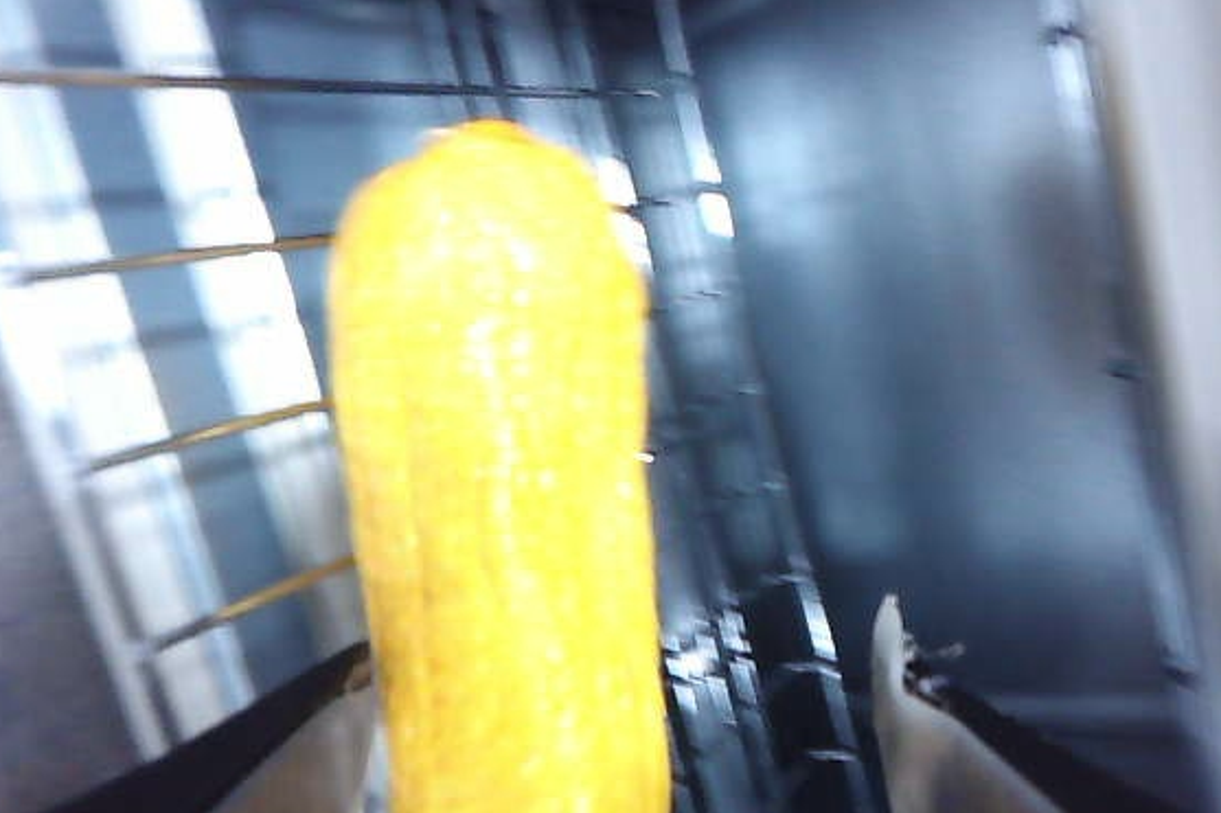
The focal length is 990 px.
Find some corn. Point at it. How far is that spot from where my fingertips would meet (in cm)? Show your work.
Where the fingertips would meet: pixel (632, 670), depth ≈ 13.4 cm
Corn: pixel (496, 507), depth ≈ 12.6 cm
Forward = object depth - fingertip depth = 12.6 - 13.4 = -0.8 cm
Right of the fingertips ≈ -1.7 cm
Down from the fingertips ≈ -2.2 cm
Straight-line distance = √(forward² + right² + down²) = √((-0.8)² + (-1.7)² + (-2.2)²) = 2.9 cm
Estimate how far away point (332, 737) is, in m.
0.11
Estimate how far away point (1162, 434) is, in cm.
19.0
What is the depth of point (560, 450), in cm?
12.8
